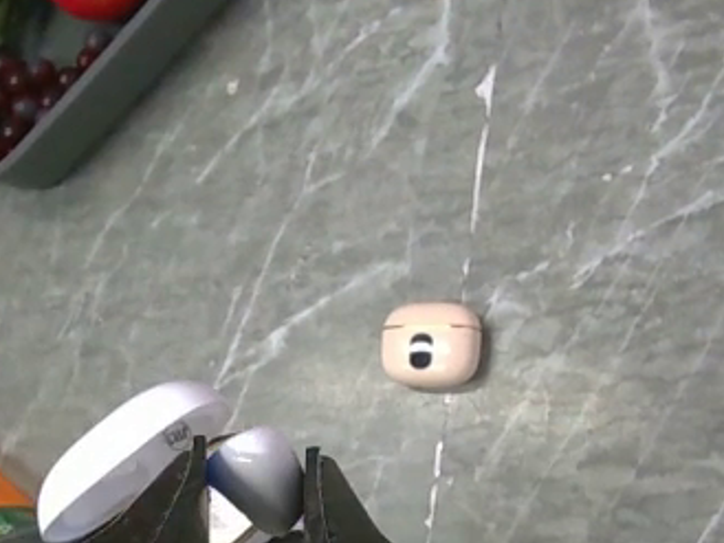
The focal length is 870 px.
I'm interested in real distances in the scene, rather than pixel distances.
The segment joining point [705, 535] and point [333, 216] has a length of 26.8 cm.
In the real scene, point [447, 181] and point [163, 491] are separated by 40.7 cm, point to point.
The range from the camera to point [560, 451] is 43.6 cm.
